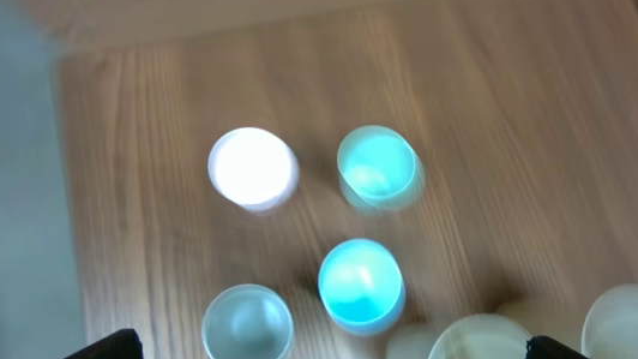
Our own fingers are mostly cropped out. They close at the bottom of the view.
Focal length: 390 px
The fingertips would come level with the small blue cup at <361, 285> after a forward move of 0.255 m.
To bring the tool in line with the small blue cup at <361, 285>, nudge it right.
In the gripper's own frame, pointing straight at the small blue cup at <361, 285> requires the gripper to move down.
